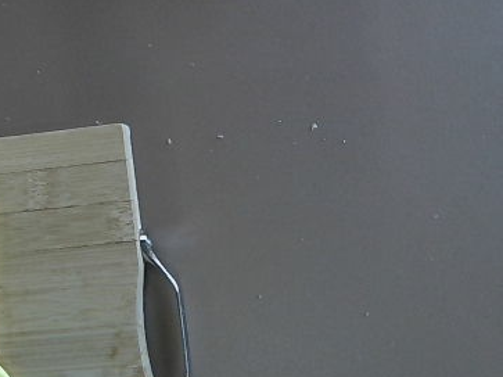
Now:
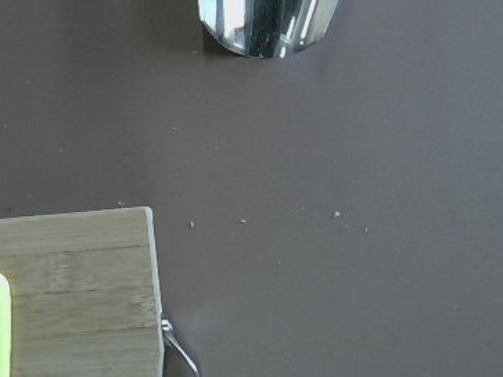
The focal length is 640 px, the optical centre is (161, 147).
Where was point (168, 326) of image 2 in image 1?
[146, 241]
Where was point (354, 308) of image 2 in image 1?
[332, 220]
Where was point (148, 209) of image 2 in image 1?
[125, 126]
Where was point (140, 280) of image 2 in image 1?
[118, 195]
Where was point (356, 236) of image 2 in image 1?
[334, 148]
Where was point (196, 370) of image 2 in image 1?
[175, 284]
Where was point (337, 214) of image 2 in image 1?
[315, 126]
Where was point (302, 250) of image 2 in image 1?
[280, 163]
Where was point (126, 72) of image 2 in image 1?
out of view
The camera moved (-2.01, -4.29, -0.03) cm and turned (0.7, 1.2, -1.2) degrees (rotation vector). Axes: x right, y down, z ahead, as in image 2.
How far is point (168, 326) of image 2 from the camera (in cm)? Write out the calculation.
Same point in image 1: (146, 241)
Lens distortion: small
With the camera's turn undone = (146, 241) rotated by (-0.7, -1.2, 1.2) degrees = (130, 249)
Disparity in y = 249 − 326 = -77 px
Pixels from centre = 249 − 147 = 102 px
Depth = (focal length × move down − pixels from centre × move ahead) / disparity = (640 × (-4.29) − 102 × (-0.03)) / (-77) = (-2745.6 − (-3.06)) / (-77) = -2742.54 / (-77) = 35.6 cm
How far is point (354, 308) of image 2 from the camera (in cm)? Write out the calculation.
Same point in image 1: (332, 220)
Lens distortion: small
With the camera's turn undone = (332, 220) rotated by (-0.7, -1.2, 1.2) degrees = (316, 231)
Disparity in y = 231 − 308 = -77 px
Pixels from centre = 231 − 147 = 84 px
Depth = (focal length × move down − pixels from centre × move ahead) / disparity = (640 × (-4.29) − 84 × (-0.03)) / (-77) = (-2745.6 − (-2.52)) / (-77) = -2743.08 / (-77) = 35.6 cm
